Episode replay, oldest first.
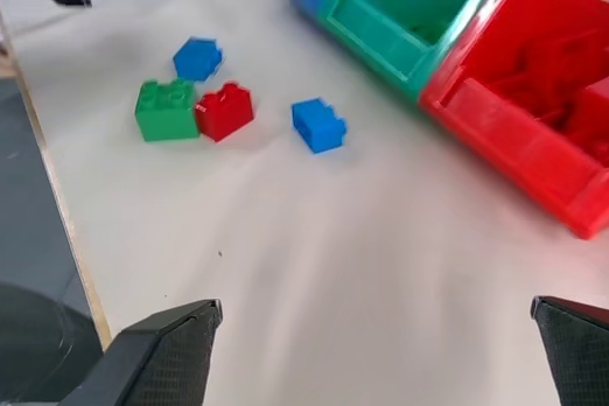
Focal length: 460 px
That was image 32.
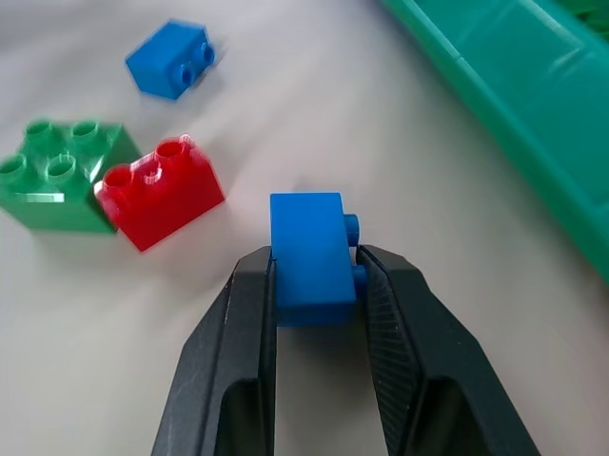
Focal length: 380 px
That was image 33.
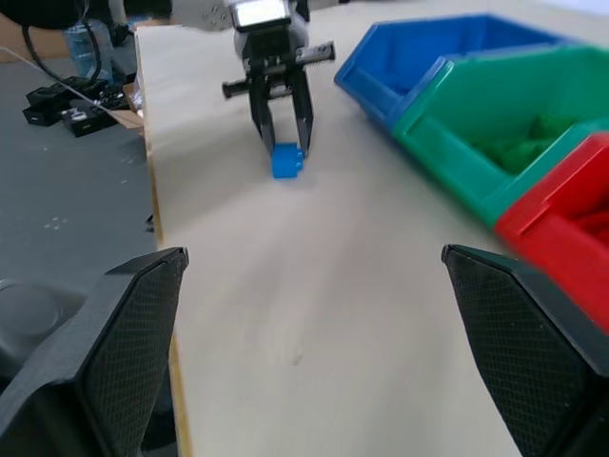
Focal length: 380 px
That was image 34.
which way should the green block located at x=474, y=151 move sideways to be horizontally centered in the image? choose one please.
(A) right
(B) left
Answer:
B
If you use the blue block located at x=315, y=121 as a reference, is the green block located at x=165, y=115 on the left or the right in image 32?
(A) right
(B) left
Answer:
B
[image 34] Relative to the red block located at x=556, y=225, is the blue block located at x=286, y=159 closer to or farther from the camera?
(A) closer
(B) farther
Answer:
B
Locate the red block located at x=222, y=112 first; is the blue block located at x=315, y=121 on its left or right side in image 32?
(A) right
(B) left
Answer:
A
